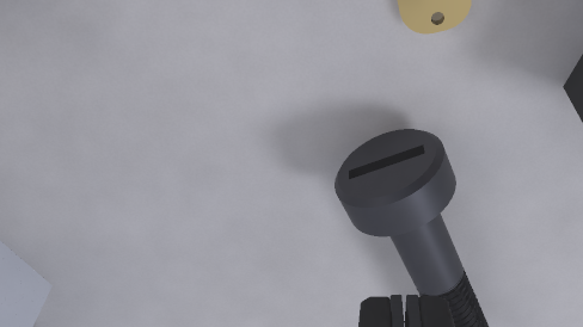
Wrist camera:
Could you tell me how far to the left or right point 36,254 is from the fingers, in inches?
left 5.4 in

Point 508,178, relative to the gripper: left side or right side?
right

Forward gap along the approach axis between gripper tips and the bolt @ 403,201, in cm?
6.0 cm

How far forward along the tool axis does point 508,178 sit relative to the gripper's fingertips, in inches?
3.9 in

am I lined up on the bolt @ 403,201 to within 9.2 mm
no

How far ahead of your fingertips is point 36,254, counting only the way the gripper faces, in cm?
9.8 cm

